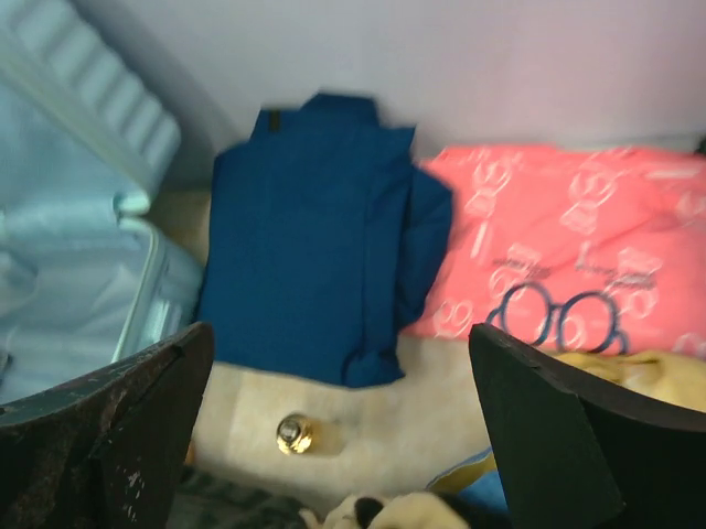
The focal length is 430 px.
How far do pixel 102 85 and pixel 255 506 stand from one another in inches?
17.63

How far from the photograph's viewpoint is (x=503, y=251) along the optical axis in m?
0.45

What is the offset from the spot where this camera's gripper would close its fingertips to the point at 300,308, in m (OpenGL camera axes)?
(-0.052, -0.022, -0.311)

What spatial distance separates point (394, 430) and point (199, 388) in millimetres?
357

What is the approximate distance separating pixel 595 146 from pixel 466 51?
202 millimetres

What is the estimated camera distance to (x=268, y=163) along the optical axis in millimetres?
549

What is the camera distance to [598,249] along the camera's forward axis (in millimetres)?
406

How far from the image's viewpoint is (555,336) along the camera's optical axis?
1.306 feet

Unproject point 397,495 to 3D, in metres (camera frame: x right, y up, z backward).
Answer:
(0.044, -0.225, -0.425)

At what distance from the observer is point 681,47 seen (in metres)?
0.39

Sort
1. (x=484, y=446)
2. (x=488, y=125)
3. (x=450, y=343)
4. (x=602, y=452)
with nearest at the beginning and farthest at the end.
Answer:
(x=602, y=452) < (x=484, y=446) < (x=450, y=343) < (x=488, y=125)

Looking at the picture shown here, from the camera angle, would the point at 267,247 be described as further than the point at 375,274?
Yes

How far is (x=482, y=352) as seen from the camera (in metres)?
0.14

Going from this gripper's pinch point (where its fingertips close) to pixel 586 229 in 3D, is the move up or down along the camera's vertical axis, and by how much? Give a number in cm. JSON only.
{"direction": "up", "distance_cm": 5.8}

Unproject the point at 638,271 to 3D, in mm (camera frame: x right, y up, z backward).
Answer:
(257, -3, -385)

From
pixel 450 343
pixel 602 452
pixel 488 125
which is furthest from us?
pixel 488 125

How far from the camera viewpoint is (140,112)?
0.50m

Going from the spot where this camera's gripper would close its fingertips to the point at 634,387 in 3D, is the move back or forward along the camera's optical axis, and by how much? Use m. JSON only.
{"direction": "forward", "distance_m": 0.177}

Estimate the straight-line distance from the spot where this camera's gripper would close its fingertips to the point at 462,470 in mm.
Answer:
275

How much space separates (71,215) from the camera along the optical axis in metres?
0.57

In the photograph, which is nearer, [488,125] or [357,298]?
[357,298]

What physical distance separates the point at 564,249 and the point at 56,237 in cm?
65.6

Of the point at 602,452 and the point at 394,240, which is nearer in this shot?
the point at 602,452

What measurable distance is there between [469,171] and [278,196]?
0.23 m

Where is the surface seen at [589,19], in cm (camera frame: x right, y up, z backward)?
(21.3, 22.4, -38.4)

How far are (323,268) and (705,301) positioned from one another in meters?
0.34

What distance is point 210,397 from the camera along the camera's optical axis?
53.9 centimetres
